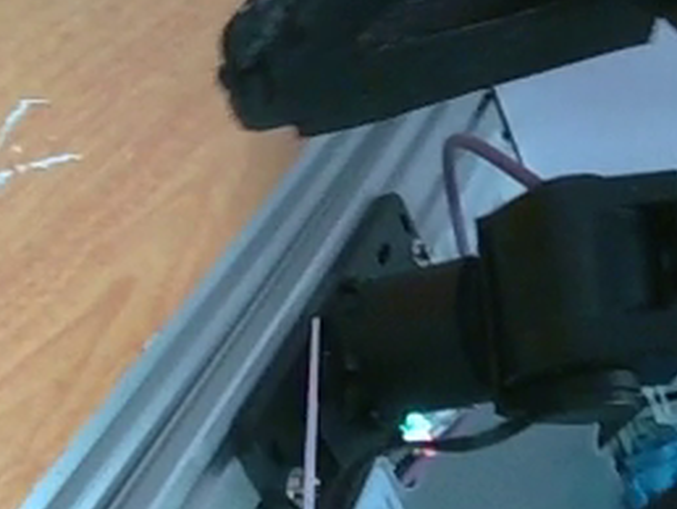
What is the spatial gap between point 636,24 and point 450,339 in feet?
0.838

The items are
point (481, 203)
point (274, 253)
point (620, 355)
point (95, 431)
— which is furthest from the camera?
point (481, 203)

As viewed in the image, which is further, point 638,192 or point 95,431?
point 638,192

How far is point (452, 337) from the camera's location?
0.405 metres

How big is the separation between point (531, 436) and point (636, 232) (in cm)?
28.1

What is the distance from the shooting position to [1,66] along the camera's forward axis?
1.045 feet

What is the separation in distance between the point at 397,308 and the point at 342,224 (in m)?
0.072

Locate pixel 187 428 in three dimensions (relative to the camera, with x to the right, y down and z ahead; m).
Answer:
(-0.053, 0.061, 0.354)

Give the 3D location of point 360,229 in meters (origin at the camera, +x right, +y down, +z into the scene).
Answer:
(0.010, -0.010, 0.491)

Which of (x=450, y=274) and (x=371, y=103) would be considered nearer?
(x=371, y=103)

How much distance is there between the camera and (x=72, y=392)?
1.021 ft

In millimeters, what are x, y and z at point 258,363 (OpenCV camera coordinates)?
(-31, 43, 398)

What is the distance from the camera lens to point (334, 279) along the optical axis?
45.6 cm

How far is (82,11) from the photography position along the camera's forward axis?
1.181 ft

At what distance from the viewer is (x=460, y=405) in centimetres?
41.8

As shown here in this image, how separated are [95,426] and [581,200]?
18.9cm

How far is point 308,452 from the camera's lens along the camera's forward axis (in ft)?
1.285

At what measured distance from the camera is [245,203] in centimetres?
42.4

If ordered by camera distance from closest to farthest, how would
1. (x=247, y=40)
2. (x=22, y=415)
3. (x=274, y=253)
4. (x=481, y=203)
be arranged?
(x=247, y=40) < (x=22, y=415) < (x=274, y=253) < (x=481, y=203)

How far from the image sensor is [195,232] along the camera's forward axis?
38.8 centimetres

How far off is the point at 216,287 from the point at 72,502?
0.378ft

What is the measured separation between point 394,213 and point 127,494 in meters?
0.239

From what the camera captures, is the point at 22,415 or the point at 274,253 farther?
the point at 274,253
